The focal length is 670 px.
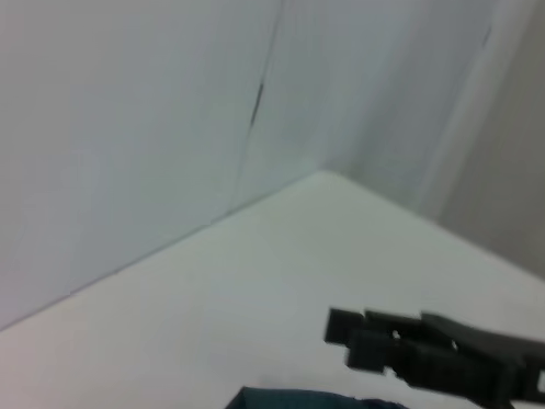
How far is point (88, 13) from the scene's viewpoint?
1.252 ft

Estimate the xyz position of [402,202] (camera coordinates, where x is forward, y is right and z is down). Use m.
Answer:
(1.215, 0.237, -0.004)

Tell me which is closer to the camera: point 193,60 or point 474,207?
point 193,60

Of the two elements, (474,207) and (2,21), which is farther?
(474,207)

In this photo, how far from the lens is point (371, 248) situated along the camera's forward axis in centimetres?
70.5

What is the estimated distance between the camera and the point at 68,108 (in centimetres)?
40.8

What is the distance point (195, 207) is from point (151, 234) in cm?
5.7

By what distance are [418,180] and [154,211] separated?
770 mm

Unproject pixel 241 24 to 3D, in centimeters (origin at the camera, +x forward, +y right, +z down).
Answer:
(51.5, -2.4, -13.8)

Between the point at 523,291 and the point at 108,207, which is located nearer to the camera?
the point at 108,207

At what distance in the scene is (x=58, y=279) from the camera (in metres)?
0.495

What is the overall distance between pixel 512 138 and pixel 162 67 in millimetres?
1081

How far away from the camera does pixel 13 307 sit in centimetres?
46.9

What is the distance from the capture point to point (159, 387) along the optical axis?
46.9 cm

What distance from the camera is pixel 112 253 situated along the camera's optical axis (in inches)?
21.15

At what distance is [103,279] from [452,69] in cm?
71.9

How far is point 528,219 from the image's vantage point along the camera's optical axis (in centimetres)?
141.6

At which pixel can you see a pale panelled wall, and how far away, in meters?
[149, 110], 0.476 meters
